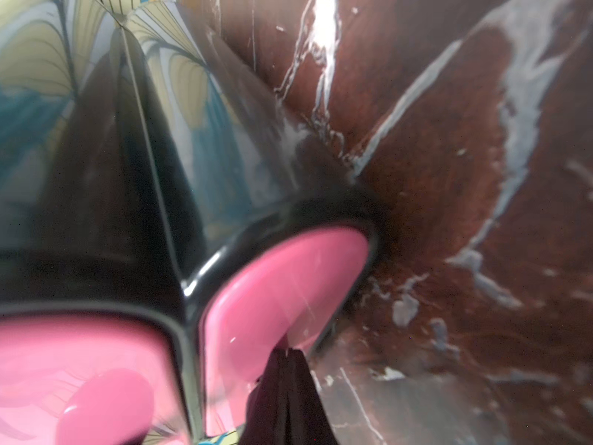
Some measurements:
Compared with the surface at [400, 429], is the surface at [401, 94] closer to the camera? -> yes
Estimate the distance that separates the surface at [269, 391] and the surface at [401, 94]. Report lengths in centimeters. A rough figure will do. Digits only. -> 9
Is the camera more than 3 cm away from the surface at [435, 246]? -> yes
